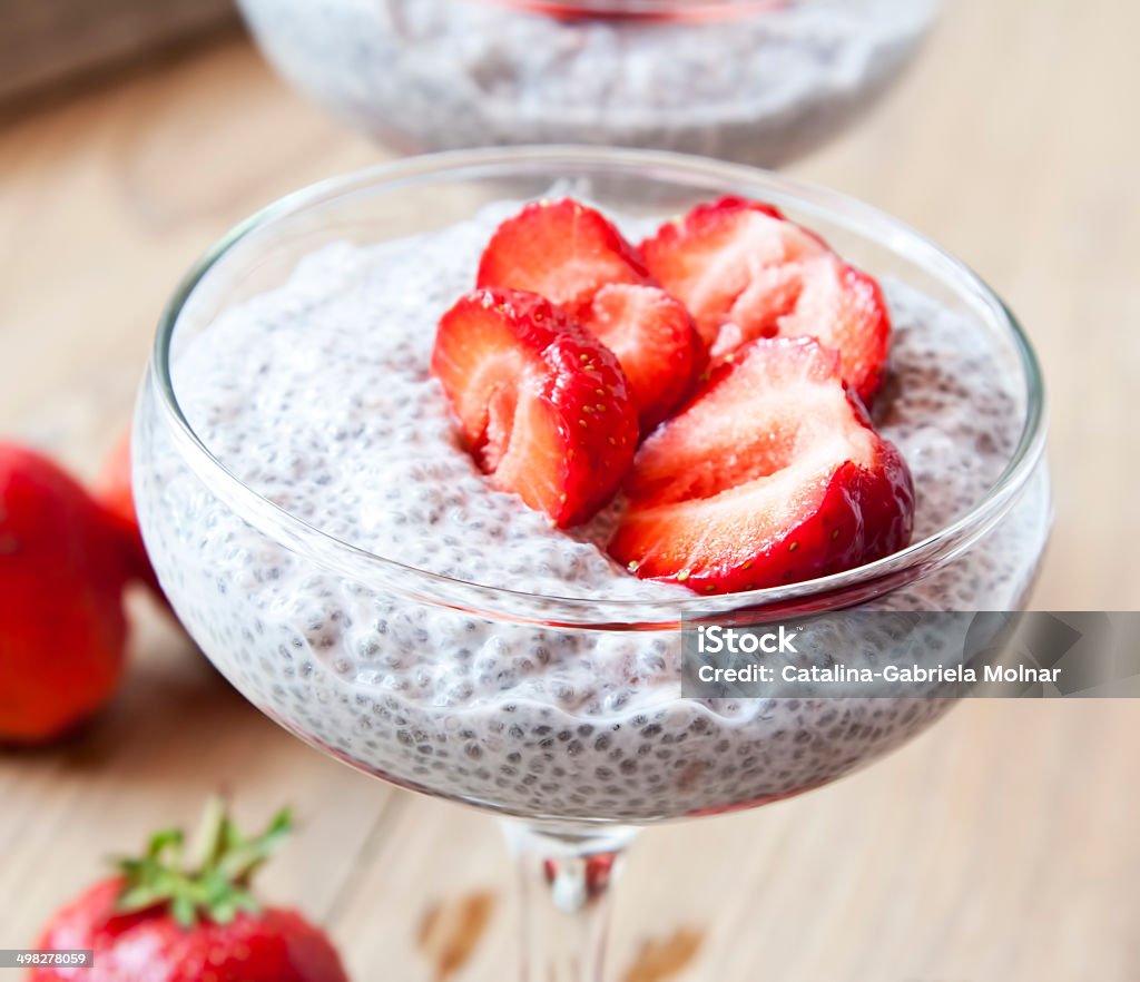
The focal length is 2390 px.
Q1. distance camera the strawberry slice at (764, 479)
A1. 235 mm

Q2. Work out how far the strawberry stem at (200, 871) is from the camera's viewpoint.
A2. 291 mm

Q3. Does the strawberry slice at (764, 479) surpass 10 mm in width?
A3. Yes

